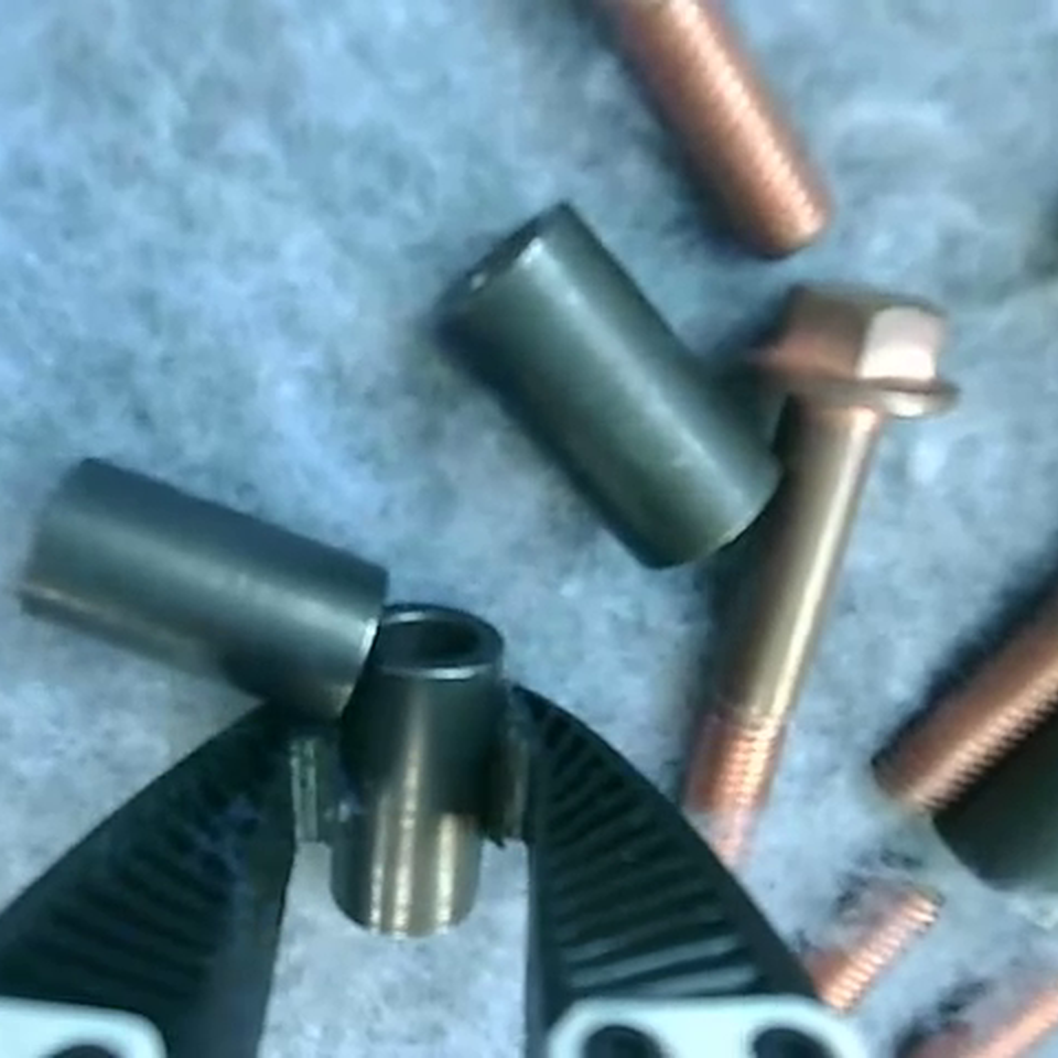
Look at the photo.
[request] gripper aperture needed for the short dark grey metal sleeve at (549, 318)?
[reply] 1.5 cm
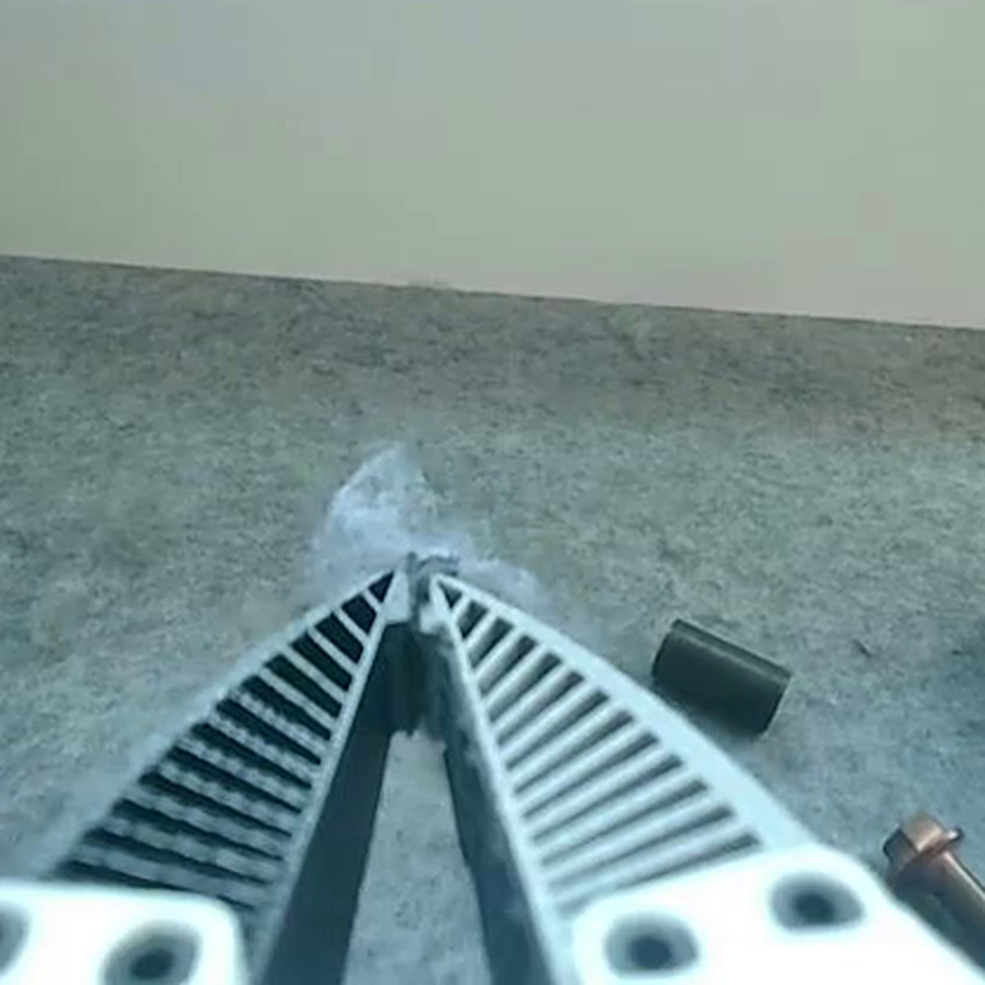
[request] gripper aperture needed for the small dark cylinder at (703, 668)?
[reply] 1.9 cm
